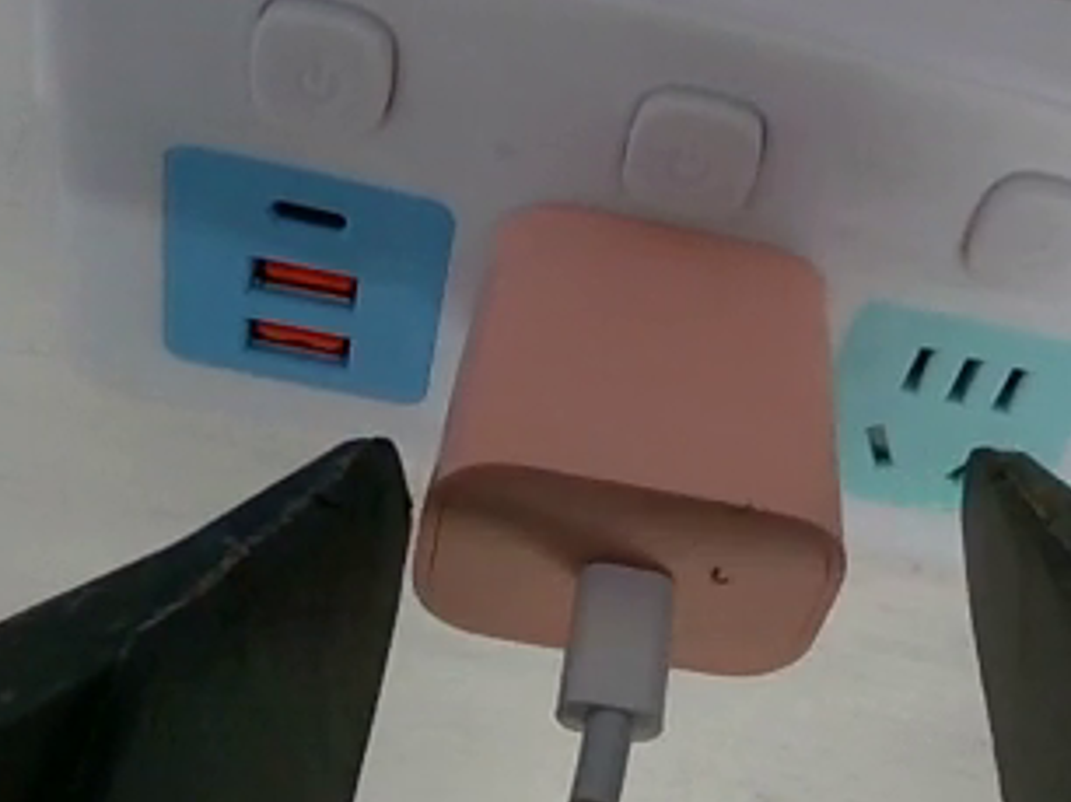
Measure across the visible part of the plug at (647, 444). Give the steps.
Actual span ≈ 3.9 cm
Endpoints: (451, 405), (839, 483)
Span in the image = √((839 - 451)² + (483 - 405)²) = 396 px
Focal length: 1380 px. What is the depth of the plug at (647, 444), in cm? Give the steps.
Depth = focal length · actual span / span in the image = 1380 · 3.9 / 396 = 13.6 cm
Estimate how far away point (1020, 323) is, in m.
0.169
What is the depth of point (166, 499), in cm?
23.9
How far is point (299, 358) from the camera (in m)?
0.176
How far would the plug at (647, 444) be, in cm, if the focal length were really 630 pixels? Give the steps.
Depth = focal length · actual span / span in the image = 630 · 3.9 / 396 = 6.2 cm
